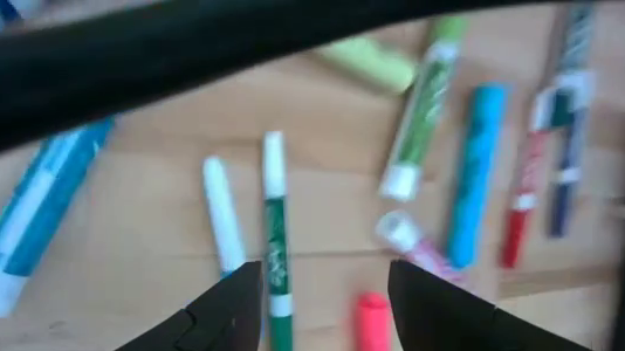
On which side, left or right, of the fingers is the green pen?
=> left
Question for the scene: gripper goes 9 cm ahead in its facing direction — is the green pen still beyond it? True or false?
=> false
